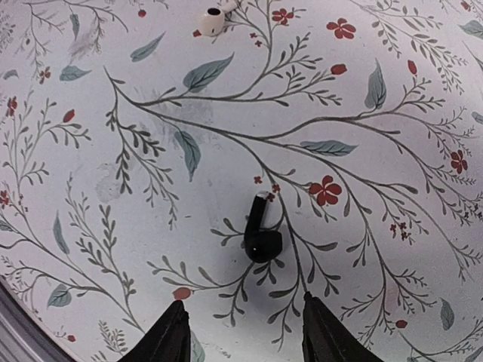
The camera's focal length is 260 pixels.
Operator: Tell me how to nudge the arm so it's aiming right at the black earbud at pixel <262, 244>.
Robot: right by 0.8 centimeters and up by 1.2 centimeters
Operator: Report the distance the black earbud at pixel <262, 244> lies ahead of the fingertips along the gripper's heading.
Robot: 2.8 centimeters
